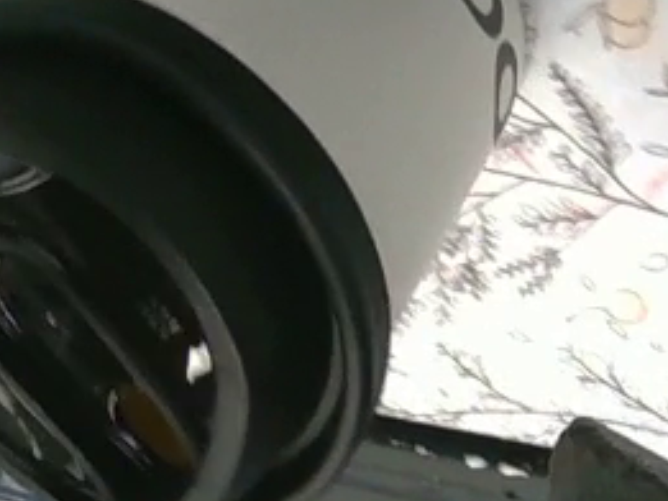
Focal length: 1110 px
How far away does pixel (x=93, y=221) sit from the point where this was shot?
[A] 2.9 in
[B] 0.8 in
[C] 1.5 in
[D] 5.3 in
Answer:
[D] 5.3 in
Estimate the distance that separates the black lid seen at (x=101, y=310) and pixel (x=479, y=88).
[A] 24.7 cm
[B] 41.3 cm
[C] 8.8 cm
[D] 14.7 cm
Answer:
[C] 8.8 cm
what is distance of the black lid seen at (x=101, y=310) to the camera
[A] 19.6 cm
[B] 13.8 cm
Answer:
[B] 13.8 cm
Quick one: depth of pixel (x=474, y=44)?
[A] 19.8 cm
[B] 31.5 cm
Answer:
[A] 19.8 cm
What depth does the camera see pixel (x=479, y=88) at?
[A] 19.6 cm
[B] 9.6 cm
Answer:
[A] 19.6 cm
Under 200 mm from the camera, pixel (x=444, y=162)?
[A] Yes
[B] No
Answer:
[A] Yes
